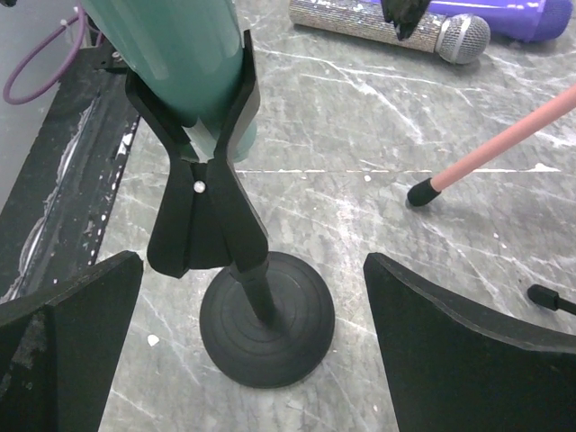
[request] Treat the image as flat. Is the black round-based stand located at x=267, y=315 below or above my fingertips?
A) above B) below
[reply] B
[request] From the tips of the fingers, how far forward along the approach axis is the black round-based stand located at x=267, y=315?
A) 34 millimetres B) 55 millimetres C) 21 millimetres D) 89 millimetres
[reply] B
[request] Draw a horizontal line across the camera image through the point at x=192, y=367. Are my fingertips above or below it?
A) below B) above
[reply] B
